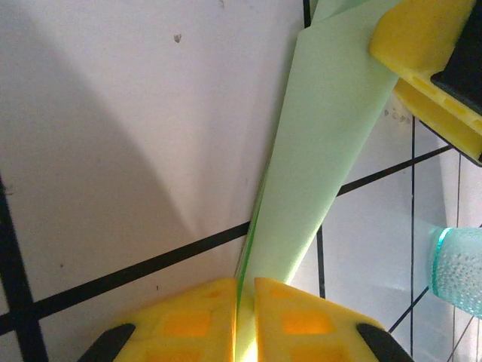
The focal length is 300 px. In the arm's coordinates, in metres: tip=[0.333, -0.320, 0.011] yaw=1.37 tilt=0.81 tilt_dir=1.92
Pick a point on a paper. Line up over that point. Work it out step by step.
Paper: pixel (324, 151)
Going straight down, the gripper lands at: (238, 288)
Offset right in the image ≈ 0.031 m
Offset up in the image ≈ 0.044 m
Image right, in the arm's axes = (cos(yaw), sin(yaw)) = (cos(1.37), sin(1.37)) = (0.199, 0.980)
Image up, in the arm's axes = (-sin(yaw), cos(yaw)) = (-0.980, 0.199)
Move = offset right * image right + offset up * image up = 0.031 * (0.199, 0.980) + 0.044 * (-0.980, 0.199) = (-0.037, 0.039) m
Goal = tip + move = (0.333, -0.320) + (-0.037, 0.039) = (0.296, -0.281) m
Distance to move = sqrt((-0.037)^2 + 0.039^2) = 0.054 m
Already lined up (within 0.02 m)? 0.054 >= 0.02, so no
